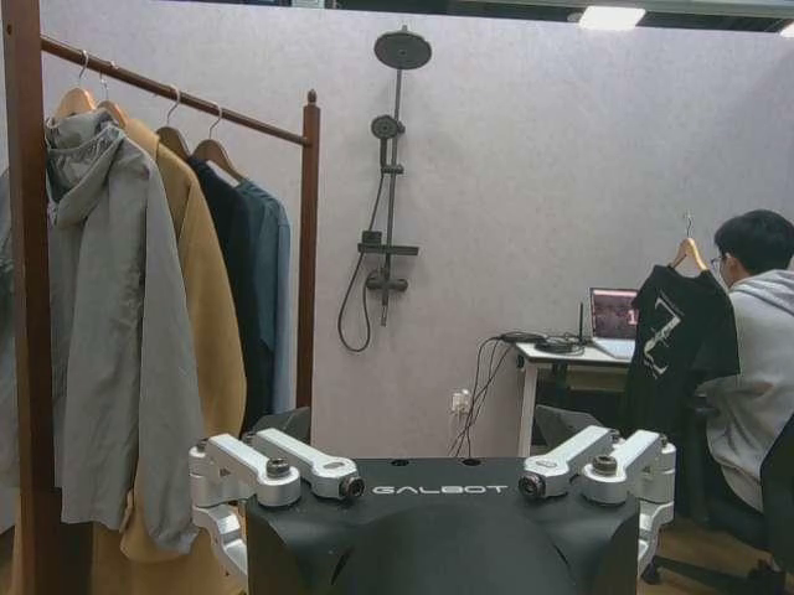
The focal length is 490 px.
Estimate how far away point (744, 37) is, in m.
2.068
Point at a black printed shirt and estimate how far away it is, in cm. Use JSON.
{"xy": [681, 332], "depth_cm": 137.3}
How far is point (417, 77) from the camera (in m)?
2.260
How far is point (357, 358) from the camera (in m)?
2.397
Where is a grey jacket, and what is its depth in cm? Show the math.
Position in the image: (118, 311)
Edge pixels: (120, 128), (129, 492)
Apparent size = √((129 − 120)² + (492 − 128)²) = 364 px
Physical size ≈ 59.6 cm
Distance = focal length × physical size / apparent size = 490 × 59.6 / 364 = 80.2 cm
